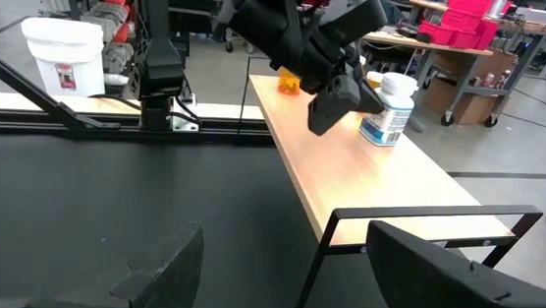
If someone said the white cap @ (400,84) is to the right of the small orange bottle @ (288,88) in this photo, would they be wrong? No
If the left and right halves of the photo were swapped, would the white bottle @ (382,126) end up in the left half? Yes
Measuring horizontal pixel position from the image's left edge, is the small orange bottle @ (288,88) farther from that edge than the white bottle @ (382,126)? No
